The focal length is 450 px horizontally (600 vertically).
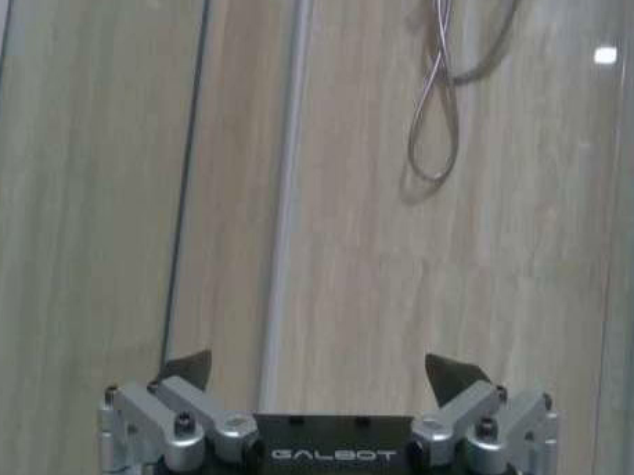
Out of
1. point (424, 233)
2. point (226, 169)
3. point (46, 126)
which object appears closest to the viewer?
point (46, 126)

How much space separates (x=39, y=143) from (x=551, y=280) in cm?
96.8

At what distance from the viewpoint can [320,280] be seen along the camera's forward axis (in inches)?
47.09

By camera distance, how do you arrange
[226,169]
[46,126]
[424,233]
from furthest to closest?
[424,233] → [226,169] → [46,126]

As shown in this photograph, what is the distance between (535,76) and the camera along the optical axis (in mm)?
1035

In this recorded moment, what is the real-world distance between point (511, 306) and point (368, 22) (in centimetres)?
64.1

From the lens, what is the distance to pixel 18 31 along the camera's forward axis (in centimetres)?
54.3

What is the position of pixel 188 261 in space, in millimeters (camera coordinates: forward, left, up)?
(864, 249, -34)

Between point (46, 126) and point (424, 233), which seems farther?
point (424, 233)

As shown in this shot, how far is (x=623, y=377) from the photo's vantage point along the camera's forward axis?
91.2 cm

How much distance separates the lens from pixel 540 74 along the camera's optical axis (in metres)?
1.032

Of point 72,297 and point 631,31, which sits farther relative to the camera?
point 631,31

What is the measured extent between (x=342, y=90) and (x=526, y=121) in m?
0.453

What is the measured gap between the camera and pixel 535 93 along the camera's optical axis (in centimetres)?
103.2

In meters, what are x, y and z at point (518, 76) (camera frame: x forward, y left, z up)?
(1.049, -0.459, 0.276)

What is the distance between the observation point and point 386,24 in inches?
46.50

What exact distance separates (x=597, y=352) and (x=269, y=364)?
728 mm

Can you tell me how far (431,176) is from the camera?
1.104 meters

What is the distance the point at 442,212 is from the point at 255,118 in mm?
471

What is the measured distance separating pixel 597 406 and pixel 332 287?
1.951ft

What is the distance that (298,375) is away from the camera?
1.206m

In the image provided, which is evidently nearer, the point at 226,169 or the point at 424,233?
the point at 226,169

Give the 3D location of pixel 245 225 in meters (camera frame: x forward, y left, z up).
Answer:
(1.041, 0.167, 0.021)
